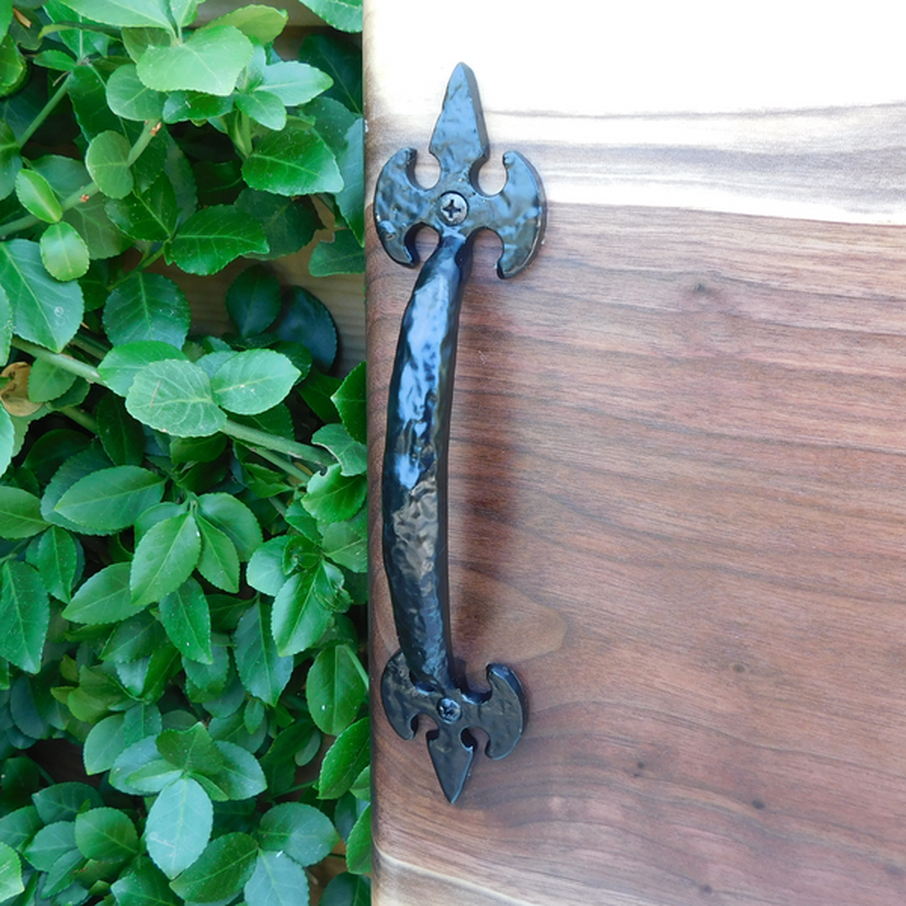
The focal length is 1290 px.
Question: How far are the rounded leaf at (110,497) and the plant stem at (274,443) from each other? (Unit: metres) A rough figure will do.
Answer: About 0.06 m

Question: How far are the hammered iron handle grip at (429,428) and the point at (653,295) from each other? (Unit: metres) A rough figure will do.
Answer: About 0.07 m

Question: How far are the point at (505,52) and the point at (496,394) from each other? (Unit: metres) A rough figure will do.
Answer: About 0.09 m

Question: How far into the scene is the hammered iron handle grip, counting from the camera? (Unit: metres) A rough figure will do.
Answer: About 0.34 m

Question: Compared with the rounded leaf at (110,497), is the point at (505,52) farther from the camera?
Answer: No

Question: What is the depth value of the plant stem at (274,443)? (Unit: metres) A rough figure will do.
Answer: About 0.44 m

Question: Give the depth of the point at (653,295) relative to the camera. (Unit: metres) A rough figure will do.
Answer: About 0.33 m

